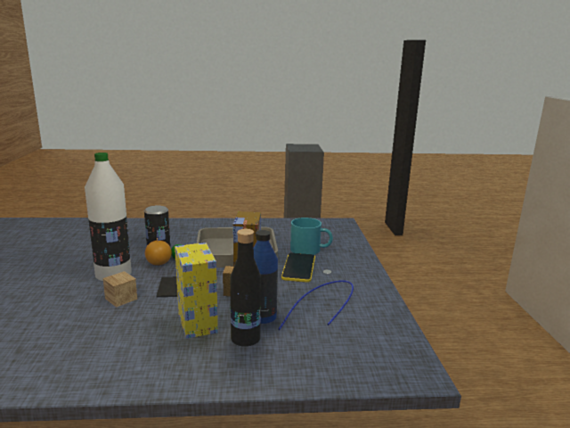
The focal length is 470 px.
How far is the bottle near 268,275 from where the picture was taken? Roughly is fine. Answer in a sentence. It's 97 centimetres away.
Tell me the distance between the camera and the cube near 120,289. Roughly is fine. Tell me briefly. 105 centimetres or so.
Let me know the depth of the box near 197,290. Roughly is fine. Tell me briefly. Maybe 92 centimetres.
